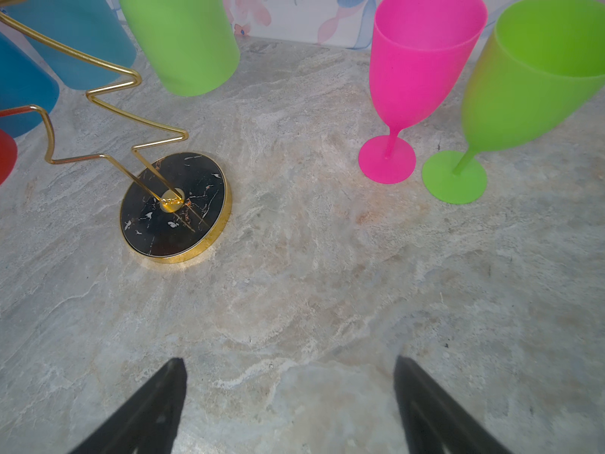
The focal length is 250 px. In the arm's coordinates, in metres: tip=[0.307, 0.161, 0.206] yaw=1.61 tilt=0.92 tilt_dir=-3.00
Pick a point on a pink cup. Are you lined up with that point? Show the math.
Pink cup: at (426, 36)
Where the gripper would land if lowered straight down: (310, 362)
Error right in the image ≈ 0.126 m
Error up in the image ≈ 0.258 m
Image right, in the arm's axes = (cos(yaw), sin(yaw)) = (cos(1.61), sin(1.61)) = (-0.039, 0.999)
Image up, in the arm's axes = (-sin(yaw), cos(yaw)) = (-0.999, -0.039)
Move = error right · image right + error up · image up = 0.126 · (-0.039, 0.999) + 0.258 · (-0.999, -0.039) = (-0.263, 0.116) m
New position = tip + move = (0.307, 0.161) + (-0.263, 0.116) = (0.044, 0.277) m
Distance to move = √((-0.263)² + 0.116²) = 0.287 m
Lined up (within 0.02 m)? 0.287 ≥ 0.02, so no
